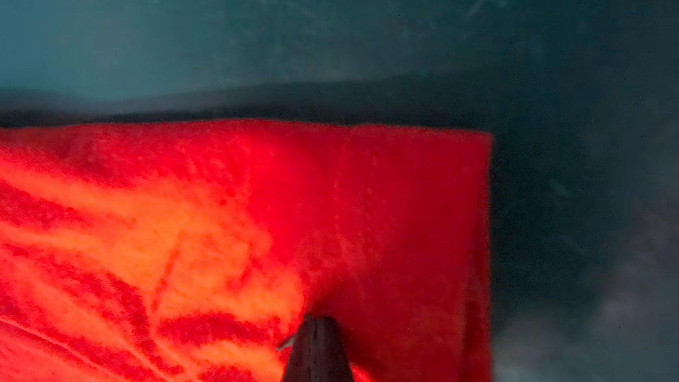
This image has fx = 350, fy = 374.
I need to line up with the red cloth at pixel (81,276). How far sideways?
8.1 centimetres to the left

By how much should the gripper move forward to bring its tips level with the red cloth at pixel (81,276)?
3.3 centimetres

